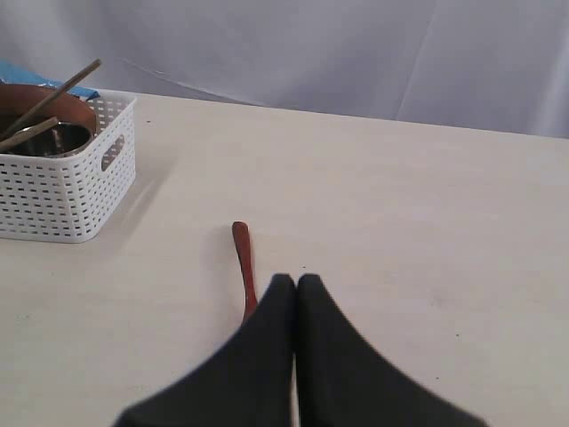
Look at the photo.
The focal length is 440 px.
[request] Can you tell me which is farther away, the spot at pixel (185, 197) or the spot at pixel (565, 35)?
[reply] The spot at pixel (565, 35).
[request] Seen from the camera, which is farther off, the spot at pixel (259, 59) or the spot at pixel (145, 199)?
[reply] The spot at pixel (259, 59).
[request] As seen in the photo, which lies farther from the camera: the spot at pixel (68, 50) or the spot at pixel (287, 178)?
[reply] The spot at pixel (68, 50).
[request] From where this photo was taken, how far away is the spot at pixel (140, 84)?
[reply] Around 38.7 in.
[request] how far away is the spot at pixel (565, 35) from the spot at pixel (259, 59)
[reply] Around 22.8 in.
[request] Report the point-to-point distance between the spot at pixel (287, 178) and the spot at pixel (145, 199).
[reply] Around 6.3 in.
[request] Distance, the spot at pixel (185, 197) to the spot at pixel (140, 84)?
[reply] Around 24.0 in.
